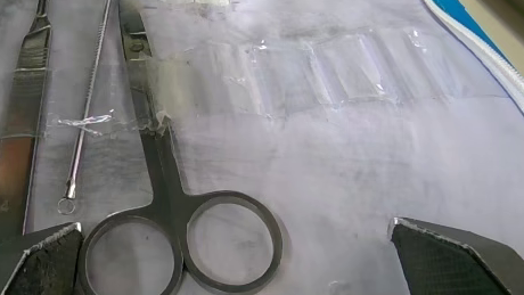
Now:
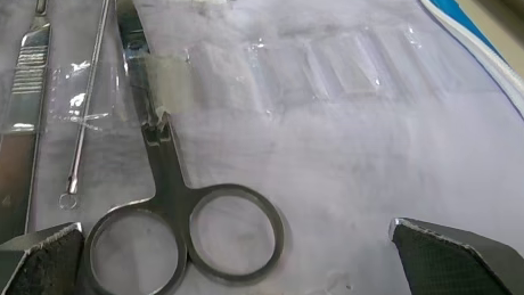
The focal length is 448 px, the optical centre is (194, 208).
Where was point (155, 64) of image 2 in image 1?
[156, 67]
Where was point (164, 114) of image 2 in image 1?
[164, 118]
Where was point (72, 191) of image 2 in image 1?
[70, 196]
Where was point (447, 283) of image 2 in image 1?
on the gripper
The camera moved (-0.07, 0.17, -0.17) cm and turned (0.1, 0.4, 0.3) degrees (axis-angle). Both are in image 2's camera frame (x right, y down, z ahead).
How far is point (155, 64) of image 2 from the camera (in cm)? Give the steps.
Same point in image 1: (156, 67)
Lens distortion: small
Corrected for the turn = (156, 67) rotated by (-0.1, -0.4, -0.3) degrees = (152, 68)
Disparity in y = 68 - 64 = 4 px, too small to triangulate
Depth by eye: about 13.7 cm
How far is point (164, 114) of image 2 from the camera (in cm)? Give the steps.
Same point in image 1: (164, 118)
Lens distortion: small
Corrected for the turn = (164, 118) rotated by (-0.1, -0.4, -0.3) degrees = (160, 119)
Disparity in y = 119 - 114 = 5 px, too small to triangulate
Depth by eye: about 12.5 cm
